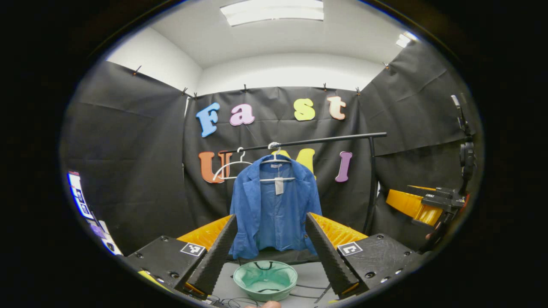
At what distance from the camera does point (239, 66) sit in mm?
1752

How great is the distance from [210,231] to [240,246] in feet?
1.68

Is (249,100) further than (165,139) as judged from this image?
Yes

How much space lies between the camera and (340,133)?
993 millimetres

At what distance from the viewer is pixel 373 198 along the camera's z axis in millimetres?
362

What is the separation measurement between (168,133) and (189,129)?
0.751 ft

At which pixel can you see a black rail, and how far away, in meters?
[308,141], 0.506 meters

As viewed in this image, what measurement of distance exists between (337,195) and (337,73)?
1.91 meters

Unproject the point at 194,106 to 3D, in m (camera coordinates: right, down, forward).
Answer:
(-0.825, -0.599, 1.166)

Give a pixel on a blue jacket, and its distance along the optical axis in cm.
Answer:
(274, 205), 60.5 cm

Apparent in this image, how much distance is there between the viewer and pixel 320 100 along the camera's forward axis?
3.417 feet

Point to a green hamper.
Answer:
(265, 280)

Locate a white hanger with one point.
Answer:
(275, 160)

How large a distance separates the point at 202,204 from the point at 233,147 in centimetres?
65.7

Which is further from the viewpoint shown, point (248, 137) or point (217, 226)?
point (248, 137)

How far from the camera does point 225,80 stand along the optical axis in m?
1.74

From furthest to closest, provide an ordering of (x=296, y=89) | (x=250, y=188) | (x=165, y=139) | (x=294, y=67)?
(x=294, y=67) > (x=296, y=89) > (x=165, y=139) > (x=250, y=188)

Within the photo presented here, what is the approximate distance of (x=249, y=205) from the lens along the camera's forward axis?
0.50 m

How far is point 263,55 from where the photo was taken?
1.73 m

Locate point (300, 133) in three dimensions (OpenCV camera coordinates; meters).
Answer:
(0.211, -0.211, 1.050)

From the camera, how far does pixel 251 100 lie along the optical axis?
1.14 m
